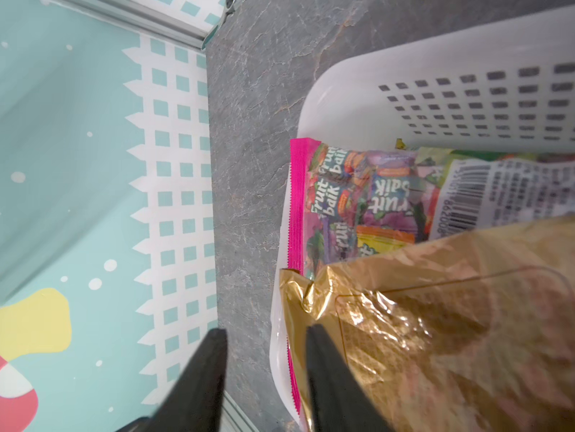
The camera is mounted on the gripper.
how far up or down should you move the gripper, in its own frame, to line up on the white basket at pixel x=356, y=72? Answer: up: 9.1 centimetres
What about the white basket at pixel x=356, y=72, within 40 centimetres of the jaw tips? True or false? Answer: true
